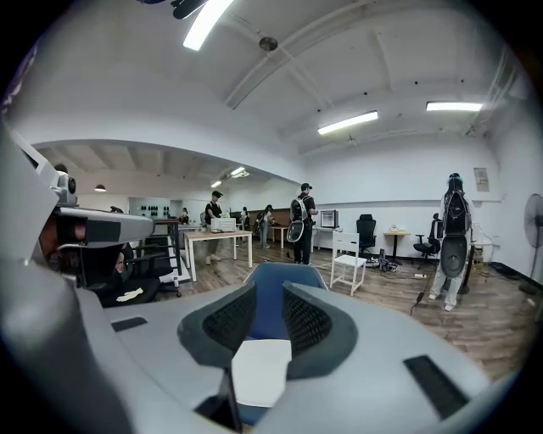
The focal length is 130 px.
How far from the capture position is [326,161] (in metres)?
3.382

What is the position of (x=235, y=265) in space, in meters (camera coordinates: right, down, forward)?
(-0.730, 0.944, 2.496)

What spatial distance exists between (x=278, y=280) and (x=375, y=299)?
1.580m

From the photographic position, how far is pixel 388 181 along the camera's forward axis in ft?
7.701

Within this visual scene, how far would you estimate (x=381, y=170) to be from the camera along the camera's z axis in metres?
2.423

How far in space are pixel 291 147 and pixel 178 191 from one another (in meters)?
5.232

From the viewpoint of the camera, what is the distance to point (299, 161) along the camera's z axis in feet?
11.679

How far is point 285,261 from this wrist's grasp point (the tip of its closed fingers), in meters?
2.839

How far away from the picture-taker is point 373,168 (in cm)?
254.2

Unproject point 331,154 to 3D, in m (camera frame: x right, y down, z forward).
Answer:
(1.727, -1.870, 3.257)

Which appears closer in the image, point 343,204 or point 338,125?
point 338,125

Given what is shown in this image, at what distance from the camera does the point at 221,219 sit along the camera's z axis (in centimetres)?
215.3

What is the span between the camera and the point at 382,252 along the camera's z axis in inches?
96.10

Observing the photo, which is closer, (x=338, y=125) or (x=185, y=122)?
(x=185, y=122)

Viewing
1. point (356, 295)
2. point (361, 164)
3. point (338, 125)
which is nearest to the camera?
point (356, 295)

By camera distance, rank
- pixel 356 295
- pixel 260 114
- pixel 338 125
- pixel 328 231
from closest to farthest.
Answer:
pixel 356 295, pixel 338 125, pixel 260 114, pixel 328 231

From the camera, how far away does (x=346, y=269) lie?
215.9 centimetres

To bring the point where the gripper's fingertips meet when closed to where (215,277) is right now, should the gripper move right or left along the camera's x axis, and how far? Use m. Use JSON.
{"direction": "left", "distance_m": 0.908}

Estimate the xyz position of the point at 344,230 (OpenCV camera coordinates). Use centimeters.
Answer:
(203.3, 31.1, 324.8)

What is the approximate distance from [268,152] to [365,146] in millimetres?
2503

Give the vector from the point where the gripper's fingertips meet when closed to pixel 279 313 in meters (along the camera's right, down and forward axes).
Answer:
(0.043, 0.341, 0.364)

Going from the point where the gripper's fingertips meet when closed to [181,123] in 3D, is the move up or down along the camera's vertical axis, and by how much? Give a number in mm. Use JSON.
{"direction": "up", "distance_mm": 1556}

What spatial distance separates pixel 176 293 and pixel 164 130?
88.63 inches

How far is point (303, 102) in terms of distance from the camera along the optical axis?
1978 millimetres

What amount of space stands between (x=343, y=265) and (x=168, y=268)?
2.925 meters

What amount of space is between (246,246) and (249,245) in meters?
1.968

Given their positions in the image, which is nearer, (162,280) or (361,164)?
(162,280)
